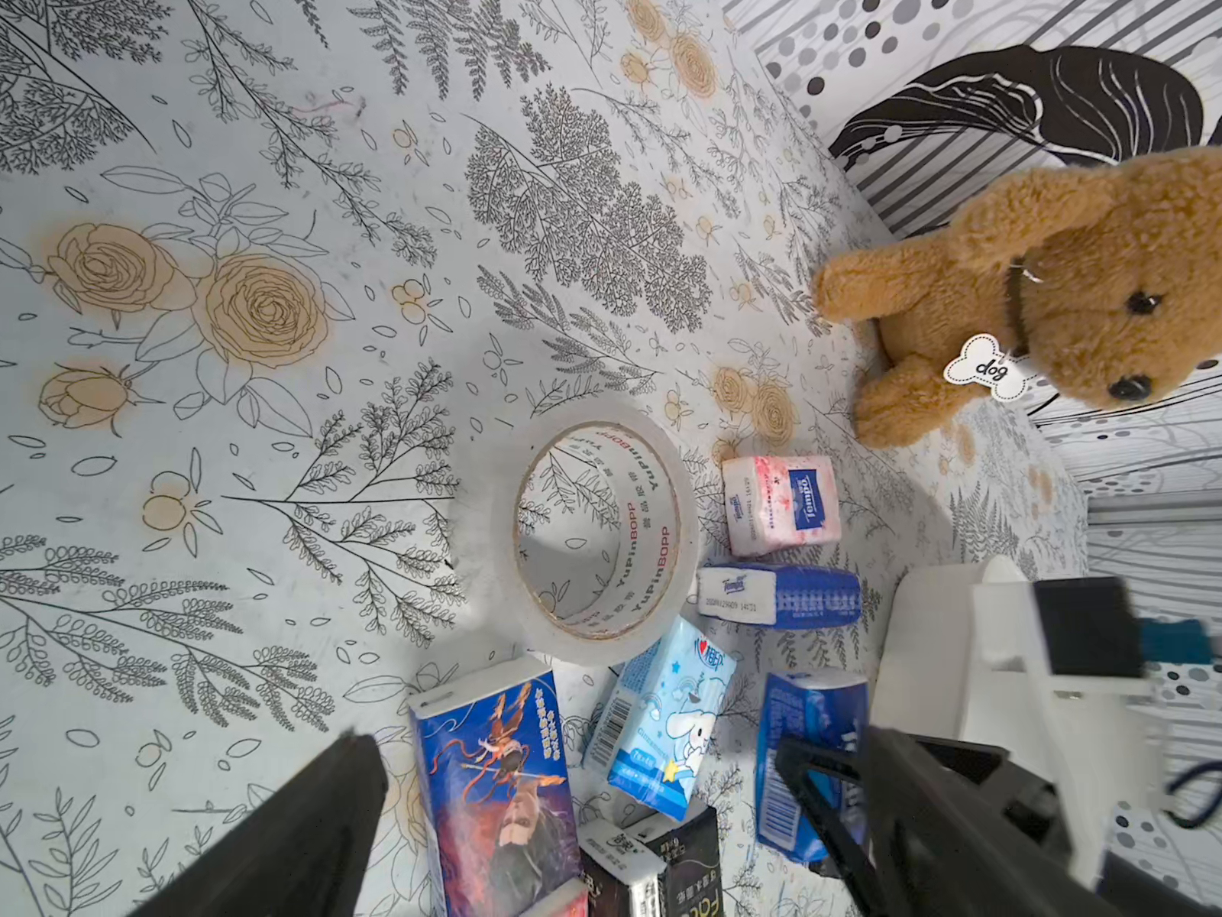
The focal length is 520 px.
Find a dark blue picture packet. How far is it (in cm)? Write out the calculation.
Position in the image: (495, 777)
Edge pixels: (426, 805), (569, 782)
Size in the image = √((569 - 426)² + (805 - 782)²) = 145 px
True size ≈ 5.2 cm
Depth = focal length × true size / size in the image = 520 × 5.2 / 145 = 18.6 cm
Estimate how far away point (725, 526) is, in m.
0.305
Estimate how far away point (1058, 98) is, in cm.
36.7
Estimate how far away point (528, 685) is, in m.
0.194
